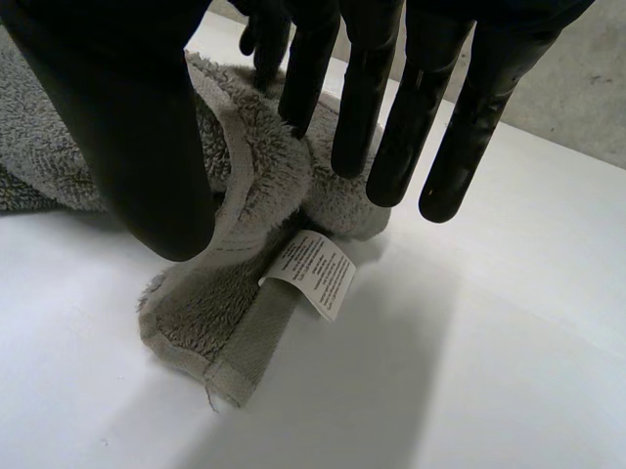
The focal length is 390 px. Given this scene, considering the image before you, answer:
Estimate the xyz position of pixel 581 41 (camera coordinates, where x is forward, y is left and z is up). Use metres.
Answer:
(0.578, -0.412, 0.288)

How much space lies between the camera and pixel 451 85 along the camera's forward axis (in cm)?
68.1

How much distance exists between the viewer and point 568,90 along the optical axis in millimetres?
609

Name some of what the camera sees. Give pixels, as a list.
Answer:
- label (315, 272)

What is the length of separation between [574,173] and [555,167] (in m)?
0.03

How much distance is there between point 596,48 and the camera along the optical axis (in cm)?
57.3

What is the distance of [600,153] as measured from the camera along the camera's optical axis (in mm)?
623

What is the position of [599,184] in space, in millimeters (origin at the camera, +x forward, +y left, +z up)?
(496, -376, 61)

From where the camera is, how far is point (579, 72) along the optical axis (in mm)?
594

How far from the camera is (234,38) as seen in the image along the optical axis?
0.69 m

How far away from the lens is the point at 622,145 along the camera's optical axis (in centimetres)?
60.4

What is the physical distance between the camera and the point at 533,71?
621 millimetres
